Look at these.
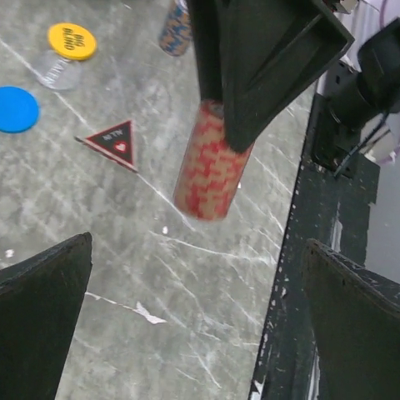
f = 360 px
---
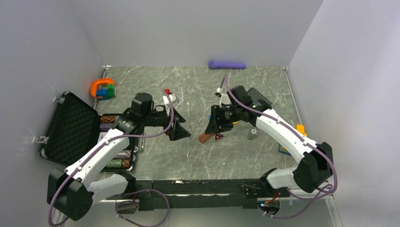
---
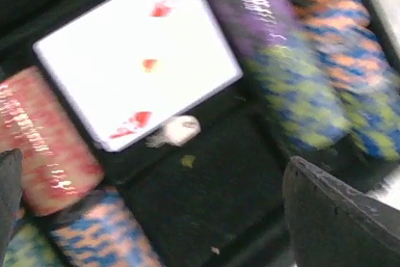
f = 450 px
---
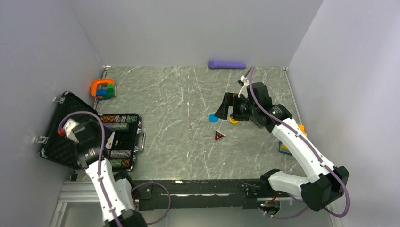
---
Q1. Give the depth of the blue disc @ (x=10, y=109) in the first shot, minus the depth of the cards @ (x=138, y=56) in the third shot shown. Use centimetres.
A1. 10.1 centimeters

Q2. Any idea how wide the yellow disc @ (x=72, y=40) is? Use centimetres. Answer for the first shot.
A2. 5.0 centimeters

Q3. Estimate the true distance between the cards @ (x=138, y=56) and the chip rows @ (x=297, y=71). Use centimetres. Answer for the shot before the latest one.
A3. 9.1 centimeters

